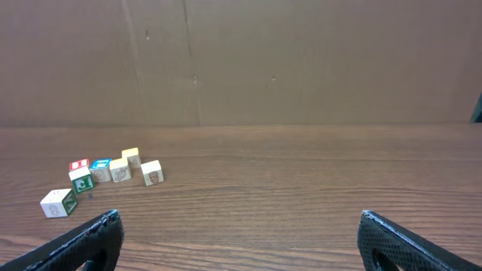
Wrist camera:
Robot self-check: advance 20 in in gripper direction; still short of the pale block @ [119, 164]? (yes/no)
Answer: no
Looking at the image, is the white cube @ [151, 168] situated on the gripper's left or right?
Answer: left
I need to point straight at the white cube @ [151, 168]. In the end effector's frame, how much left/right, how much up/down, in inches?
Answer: left: 6.0 in, down: 6.2 in
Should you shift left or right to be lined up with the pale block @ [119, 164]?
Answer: left
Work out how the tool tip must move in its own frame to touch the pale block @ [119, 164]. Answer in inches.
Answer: left: 8.5 in, down: 6.3 in, forward: 11.9 in
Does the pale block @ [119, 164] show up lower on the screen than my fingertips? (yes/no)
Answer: no
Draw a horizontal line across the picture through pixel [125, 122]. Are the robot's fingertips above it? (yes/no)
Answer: no
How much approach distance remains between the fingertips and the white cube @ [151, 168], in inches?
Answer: 11.3 in
